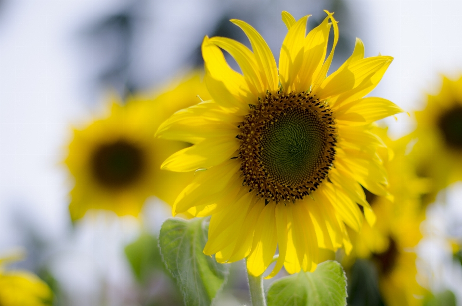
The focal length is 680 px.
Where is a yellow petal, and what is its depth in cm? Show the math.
Location: (199, 123)
Endpoints: (158, 129), (241, 117)
Size in the image = sqrt((241 - 158)^2 + (129 - 117)^2) = 84 px
Actual size ≈ 5.4 cm
Depth = focal length * actual size / size in the image = 680 * 5.4 / 84 = 43.7 cm
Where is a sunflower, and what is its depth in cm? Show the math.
Location: (280, 148)
Endpoints: (250, 271), (327, 13)
Size in the image = sqrt((327 - 250)^2 + (271 - 13)^2) = 269 px
Actual size ≈ 18.0 cm
Depth = focal length * actual size / size in the image = 680 * 18.0 / 269 = 45.5 cm
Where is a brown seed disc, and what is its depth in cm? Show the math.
Location: (287, 146)
Endpoints: (267, 201), (305, 93)
Size in the image = sqrt((305 - 267)^2 + (201 - 93)^2) = 114 px
Actual size ≈ 8.0 cm
Depth = focal length * actual size / size in the image = 680 * 8.0 / 114 = 47.7 cm
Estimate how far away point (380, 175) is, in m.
0.457
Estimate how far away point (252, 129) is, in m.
0.461
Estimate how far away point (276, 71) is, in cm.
44.3
